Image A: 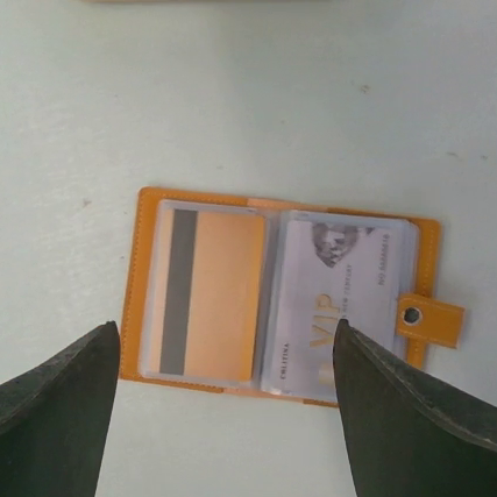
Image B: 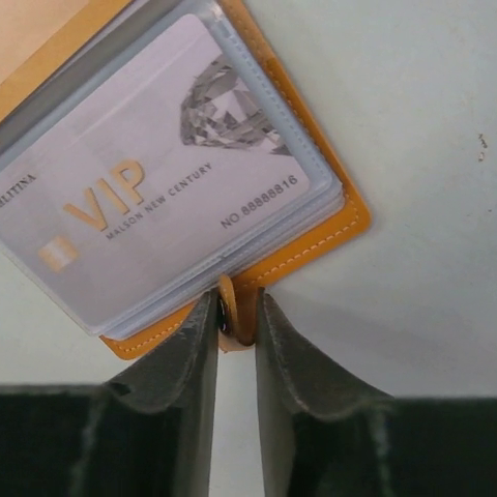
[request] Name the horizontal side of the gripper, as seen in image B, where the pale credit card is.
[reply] left
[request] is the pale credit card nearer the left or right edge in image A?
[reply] right
